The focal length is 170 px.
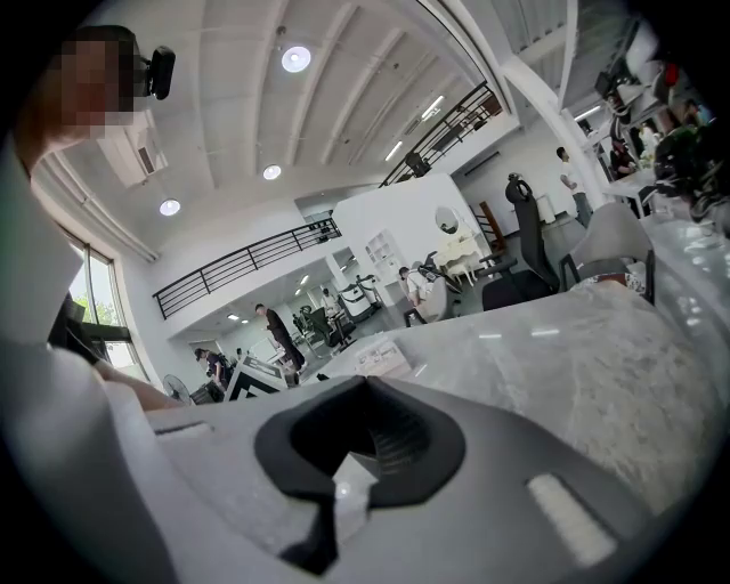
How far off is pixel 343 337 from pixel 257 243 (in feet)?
14.023

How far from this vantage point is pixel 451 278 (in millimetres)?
3218

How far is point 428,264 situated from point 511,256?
1856 mm

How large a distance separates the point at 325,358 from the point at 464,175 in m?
6.457

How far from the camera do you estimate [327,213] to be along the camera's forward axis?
21.571ft

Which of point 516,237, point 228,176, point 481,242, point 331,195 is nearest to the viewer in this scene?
point 481,242

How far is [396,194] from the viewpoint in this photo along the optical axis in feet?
12.387

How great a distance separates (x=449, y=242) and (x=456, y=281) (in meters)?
0.802

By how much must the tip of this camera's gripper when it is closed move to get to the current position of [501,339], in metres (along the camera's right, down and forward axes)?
(0.360, 0.072, 0.265)

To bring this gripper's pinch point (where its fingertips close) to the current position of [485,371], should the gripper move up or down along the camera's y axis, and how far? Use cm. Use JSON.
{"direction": "down", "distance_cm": 12.5}

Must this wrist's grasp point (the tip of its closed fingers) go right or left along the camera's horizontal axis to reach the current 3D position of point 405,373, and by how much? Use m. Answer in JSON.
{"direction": "right", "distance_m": 0.125}

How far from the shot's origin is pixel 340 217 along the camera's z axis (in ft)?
18.595

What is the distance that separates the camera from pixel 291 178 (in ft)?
18.713

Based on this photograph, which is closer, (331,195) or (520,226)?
(520,226)

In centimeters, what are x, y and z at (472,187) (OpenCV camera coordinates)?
(321.7, -312.0, 421.1)

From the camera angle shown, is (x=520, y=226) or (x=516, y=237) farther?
(x=516, y=237)

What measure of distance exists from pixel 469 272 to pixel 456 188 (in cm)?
163.8

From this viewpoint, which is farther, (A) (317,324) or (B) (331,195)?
(B) (331,195)

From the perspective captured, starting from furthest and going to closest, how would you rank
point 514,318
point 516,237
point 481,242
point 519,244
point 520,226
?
point 516,237 → point 519,244 → point 481,242 → point 520,226 → point 514,318

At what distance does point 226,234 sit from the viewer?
14.528 ft

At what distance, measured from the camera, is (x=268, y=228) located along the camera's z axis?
5.111 m

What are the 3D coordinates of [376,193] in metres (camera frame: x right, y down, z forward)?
(0.300, -2.581, 4.156)

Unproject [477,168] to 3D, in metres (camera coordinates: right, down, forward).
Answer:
(3.237, -3.573, 3.827)

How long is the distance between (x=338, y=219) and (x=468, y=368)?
6.220 m

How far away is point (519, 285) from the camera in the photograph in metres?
1.060

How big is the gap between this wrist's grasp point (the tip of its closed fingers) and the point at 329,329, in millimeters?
3509

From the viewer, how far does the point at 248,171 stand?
4.676m
